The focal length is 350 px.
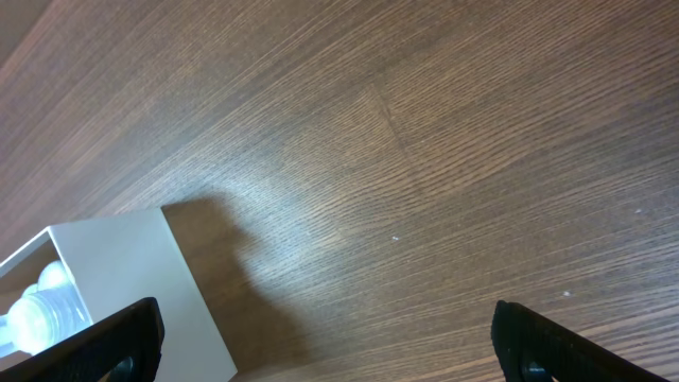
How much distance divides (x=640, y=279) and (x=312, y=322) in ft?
0.779

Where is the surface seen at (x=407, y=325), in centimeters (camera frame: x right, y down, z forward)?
(5.7, 10.7, 27.2)

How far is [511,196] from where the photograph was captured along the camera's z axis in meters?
0.237

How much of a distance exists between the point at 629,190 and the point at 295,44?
10.20 inches

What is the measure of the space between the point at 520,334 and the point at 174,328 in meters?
0.302

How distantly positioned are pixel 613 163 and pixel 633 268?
68 mm

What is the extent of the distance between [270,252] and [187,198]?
10.3 cm

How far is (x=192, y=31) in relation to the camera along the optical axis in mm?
319

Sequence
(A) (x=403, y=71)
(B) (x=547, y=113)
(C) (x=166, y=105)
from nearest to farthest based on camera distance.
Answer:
1. (B) (x=547, y=113)
2. (A) (x=403, y=71)
3. (C) (x=166, y=105)

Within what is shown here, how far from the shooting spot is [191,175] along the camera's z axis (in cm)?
33.4

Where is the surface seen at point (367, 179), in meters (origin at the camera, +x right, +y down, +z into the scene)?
(0.025, -0.008, 0.273)

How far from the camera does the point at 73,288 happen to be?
0.260 m

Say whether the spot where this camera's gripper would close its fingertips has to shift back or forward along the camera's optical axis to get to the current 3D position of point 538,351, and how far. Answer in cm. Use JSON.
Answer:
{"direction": "back", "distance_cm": 1.8}

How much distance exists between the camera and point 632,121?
21.0 cm

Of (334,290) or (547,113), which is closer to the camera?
(547,113)

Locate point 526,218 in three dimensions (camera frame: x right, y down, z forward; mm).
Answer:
(131, 20, 235)

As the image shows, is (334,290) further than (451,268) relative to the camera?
Yes

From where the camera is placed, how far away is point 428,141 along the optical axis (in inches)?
10.00

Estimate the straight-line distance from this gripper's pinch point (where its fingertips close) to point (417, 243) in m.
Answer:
0.180

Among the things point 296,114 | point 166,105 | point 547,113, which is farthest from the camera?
point 166,105

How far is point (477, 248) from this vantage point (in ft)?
0.815

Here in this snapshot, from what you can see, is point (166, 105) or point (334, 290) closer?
point (334, 290)

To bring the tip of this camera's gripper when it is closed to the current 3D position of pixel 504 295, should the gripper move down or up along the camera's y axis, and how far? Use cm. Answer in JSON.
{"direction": "down", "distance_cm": 4.1}

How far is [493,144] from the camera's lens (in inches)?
9.40

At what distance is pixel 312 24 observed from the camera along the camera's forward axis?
0.910 ft

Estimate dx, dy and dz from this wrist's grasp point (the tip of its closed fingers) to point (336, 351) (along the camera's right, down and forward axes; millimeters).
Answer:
(1, 105, 201)

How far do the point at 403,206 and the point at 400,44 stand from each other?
12.1cm
